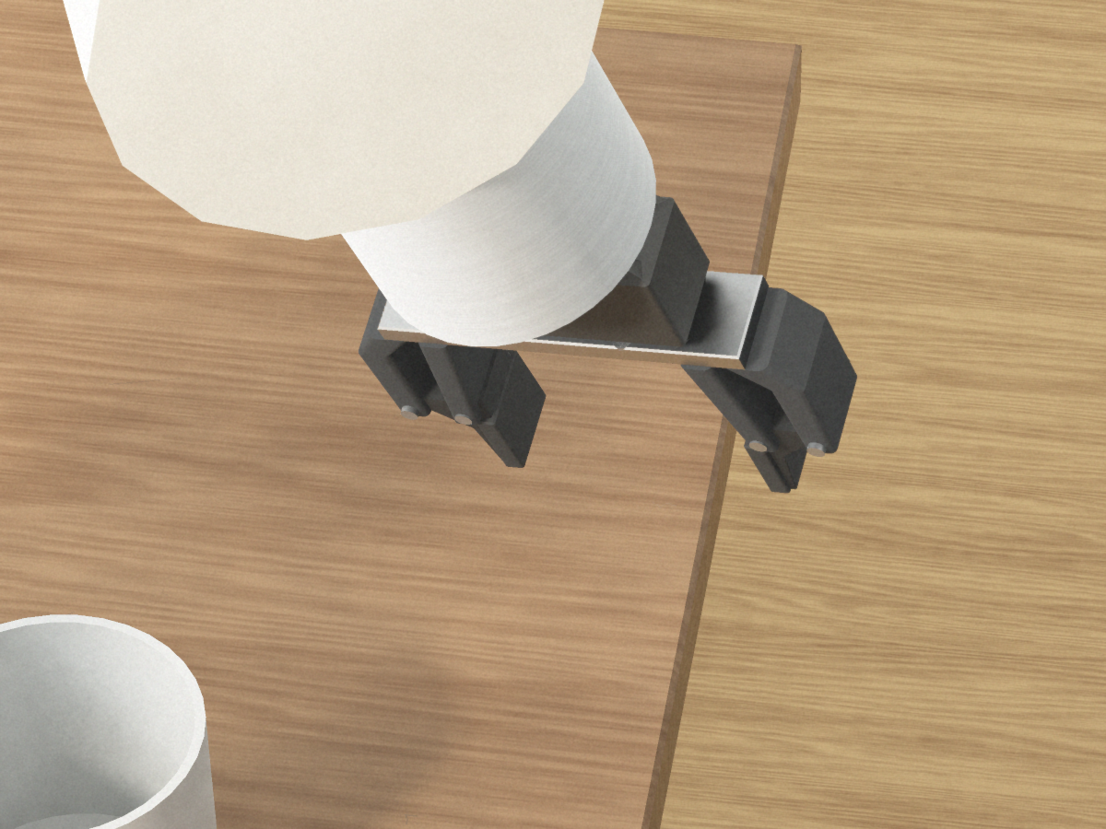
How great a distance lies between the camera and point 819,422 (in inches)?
45.46

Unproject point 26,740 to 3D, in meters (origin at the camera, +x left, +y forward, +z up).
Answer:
(0.157, 1.443, -0.097)

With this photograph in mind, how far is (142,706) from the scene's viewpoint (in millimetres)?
1427

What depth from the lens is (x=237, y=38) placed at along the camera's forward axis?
0.965 m

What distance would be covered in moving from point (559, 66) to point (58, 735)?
0.507 metres

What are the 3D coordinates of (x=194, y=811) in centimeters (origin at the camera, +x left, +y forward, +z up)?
(10.2, 138.2, -11.3)

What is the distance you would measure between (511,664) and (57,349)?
21.3 cm

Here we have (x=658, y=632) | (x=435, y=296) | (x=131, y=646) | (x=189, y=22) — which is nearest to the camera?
(x=189, y=22)

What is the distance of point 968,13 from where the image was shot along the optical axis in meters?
3.129

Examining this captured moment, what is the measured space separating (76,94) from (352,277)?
5.59 inches

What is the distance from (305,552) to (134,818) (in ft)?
0.701

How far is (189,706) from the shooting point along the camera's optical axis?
139.8 centimetres

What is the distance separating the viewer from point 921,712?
8.810 feet

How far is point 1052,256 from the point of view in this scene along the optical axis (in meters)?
2.958

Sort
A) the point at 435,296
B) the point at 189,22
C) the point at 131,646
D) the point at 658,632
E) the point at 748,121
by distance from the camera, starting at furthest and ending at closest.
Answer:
the point at 748,121 > the point at 658,632 > the point at 131,646 > the point at 435,296 > the point at 189,22

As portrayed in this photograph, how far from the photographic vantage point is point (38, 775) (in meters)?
1.455

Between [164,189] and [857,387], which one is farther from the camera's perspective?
[857,387]

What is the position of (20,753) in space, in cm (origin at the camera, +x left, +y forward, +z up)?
(15.9, 144.6, -10.1)

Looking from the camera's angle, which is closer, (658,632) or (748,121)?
(658,632)

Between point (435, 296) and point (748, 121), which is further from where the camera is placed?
point (748, 121)

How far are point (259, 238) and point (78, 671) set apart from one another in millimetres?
278

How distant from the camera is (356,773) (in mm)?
1485

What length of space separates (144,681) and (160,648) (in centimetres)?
1.9
